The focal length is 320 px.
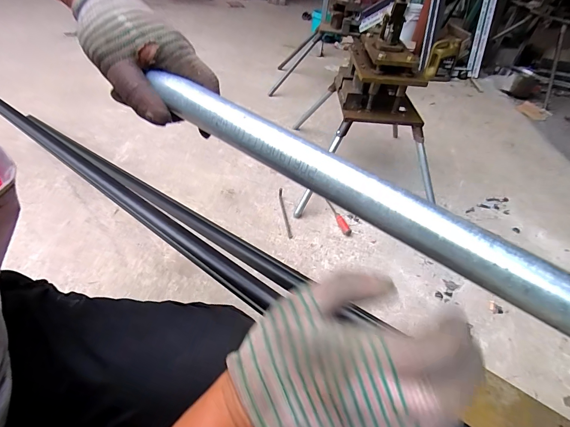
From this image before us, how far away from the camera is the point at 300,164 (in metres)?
0.236

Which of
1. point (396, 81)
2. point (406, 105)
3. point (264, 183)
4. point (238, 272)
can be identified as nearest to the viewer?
point (238, 272)

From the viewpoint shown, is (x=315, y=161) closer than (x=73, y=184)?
Yes

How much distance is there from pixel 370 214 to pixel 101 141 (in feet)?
5.045

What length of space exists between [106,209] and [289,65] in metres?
1.709

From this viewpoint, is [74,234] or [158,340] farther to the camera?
[74,234]

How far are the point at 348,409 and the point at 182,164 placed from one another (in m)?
1.295

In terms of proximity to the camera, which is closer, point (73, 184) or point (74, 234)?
point (74, 234)

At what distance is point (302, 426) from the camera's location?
0.199 m

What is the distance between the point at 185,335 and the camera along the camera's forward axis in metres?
0.334

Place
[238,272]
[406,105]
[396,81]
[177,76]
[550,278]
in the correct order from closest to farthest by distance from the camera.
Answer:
[550,278], [177,76], [238,272], [396,81], [406,105]

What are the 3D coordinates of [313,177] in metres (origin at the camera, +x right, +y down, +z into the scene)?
(0.020, -0.026, 0.229)

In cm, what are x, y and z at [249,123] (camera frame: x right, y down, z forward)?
(-2.8, -7.1, 25.5)

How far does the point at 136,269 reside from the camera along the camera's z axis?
0.941 m

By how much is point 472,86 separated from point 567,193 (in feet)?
4.039

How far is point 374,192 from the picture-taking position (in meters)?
0.219

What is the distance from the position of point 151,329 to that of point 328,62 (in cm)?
257.0

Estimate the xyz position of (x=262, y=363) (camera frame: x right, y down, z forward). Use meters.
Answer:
(-0.015, 0.097, 0.209)

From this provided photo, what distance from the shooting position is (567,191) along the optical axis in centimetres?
131.9

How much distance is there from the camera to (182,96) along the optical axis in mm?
279

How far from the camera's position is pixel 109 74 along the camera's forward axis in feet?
0.911

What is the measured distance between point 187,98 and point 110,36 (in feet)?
0.252

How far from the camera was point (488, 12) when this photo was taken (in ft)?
7.277
